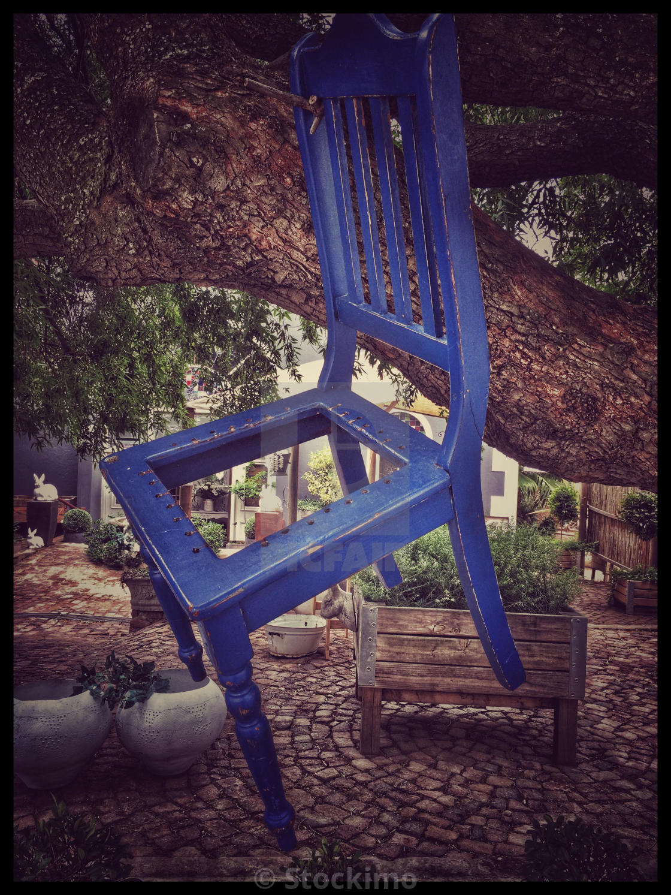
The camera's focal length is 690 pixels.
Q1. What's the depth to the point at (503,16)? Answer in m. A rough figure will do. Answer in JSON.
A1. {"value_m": 1.39}

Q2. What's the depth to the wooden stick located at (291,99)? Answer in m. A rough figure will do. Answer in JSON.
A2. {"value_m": 1.07}

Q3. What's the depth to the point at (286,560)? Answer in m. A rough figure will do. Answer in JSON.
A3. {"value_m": 0.92}

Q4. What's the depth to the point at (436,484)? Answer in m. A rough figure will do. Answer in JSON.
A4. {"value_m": 0.99}

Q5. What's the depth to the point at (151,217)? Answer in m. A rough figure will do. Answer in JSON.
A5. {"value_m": 1.33}

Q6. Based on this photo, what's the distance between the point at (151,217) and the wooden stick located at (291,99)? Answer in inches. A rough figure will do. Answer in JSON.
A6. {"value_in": 16}

